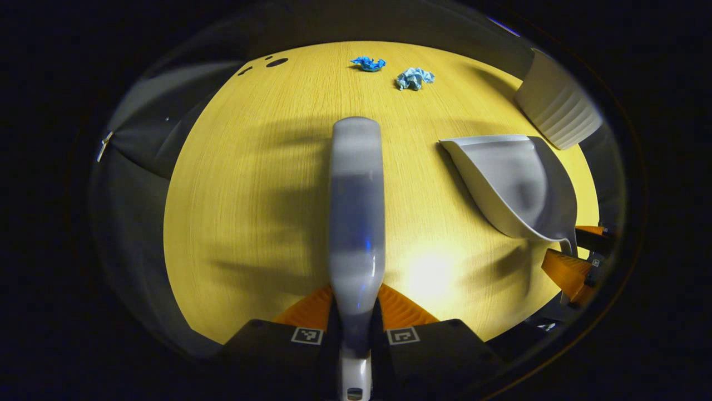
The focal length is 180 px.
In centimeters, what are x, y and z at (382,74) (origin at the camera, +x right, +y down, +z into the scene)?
(4.3, -23.0, 20.7)

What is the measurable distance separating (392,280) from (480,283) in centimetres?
9.6

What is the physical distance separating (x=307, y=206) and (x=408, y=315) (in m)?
0.124

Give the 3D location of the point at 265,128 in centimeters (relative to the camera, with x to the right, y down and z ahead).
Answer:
(-11.0, -10.4, 17.9)

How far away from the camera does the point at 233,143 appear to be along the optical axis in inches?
6.86

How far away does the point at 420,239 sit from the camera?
144 mm

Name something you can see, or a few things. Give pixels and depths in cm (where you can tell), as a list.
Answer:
- paler blue scrap [413,78]: 16.8 cm
- small broom [356,205]: 10.8 cm
- darker blue crumpled scrap [367,64]
- desktop [250,223]: 14.7 cm

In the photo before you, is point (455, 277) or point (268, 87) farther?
point (268, 87)

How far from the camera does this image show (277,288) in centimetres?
13.2

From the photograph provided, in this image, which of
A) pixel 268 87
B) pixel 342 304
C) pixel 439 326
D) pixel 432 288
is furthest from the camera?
pixel 268 87

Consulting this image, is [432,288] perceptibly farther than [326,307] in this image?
Yes

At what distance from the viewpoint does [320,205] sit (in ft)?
0.498

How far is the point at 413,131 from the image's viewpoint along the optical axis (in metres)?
0.173

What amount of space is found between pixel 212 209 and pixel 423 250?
22.1 cm

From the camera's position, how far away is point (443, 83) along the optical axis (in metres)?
0.204

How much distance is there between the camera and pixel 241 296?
127 millimetres

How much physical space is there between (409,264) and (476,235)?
0.252 ft

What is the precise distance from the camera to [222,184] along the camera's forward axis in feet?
0.521
